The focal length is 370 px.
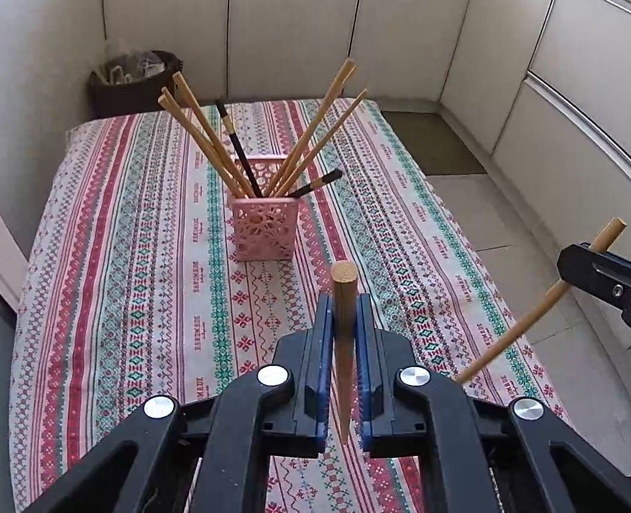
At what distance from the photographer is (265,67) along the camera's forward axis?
105.8 centimetres

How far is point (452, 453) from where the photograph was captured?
0.055m

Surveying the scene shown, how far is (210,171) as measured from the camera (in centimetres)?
51.6

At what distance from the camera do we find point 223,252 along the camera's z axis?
0.432m

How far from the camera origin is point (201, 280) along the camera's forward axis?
40.5cm

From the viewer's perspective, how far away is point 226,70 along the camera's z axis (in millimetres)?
1037

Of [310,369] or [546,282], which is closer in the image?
[310,369]

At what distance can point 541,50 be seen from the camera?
2.370ft

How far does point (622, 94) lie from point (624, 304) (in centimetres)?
77.6

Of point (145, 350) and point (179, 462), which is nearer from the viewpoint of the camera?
point (179, 462)

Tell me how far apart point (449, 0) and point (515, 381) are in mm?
1182

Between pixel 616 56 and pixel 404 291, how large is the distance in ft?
2.405

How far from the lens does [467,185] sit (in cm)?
107.9

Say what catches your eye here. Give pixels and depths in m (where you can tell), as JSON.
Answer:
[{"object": "pink lattice holder", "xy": [265, 227], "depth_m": 0.388}, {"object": "striped tablecloth", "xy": [140, 273], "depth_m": 0.395}, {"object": "wooden chopstick", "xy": [344, 338], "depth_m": 0.115}, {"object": "dark bin", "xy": [134, 80]}]

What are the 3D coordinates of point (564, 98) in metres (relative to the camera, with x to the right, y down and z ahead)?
(0.627, -0.385, 0.699)

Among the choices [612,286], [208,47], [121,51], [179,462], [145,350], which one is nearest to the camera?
[179,462]

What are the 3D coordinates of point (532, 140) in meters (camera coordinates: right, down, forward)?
(0.605, -0.312, 0.851)

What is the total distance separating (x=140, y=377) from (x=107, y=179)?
315mm
